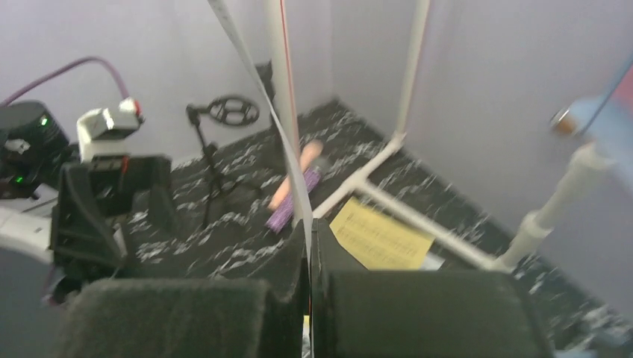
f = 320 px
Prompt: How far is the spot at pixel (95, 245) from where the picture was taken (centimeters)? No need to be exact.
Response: 35 centimeters.

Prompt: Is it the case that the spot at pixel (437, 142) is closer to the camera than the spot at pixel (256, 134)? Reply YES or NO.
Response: YES.

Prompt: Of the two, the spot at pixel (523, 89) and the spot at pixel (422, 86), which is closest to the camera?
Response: That's the spot at pixel (523, 89).

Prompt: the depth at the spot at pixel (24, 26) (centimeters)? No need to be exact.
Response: Maybe 61 centimeters.

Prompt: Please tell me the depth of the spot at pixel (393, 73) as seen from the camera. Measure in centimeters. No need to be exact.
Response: It's about 81 centimeters away.

